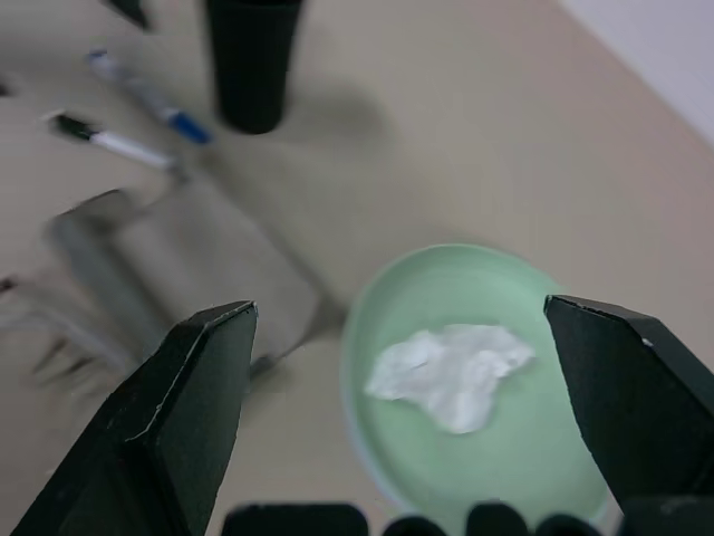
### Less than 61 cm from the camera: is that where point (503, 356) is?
yep

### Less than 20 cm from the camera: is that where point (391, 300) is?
nope

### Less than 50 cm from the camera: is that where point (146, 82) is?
yep

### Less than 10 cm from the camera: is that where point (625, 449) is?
yep

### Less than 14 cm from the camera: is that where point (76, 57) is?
nope

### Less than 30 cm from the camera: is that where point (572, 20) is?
nope

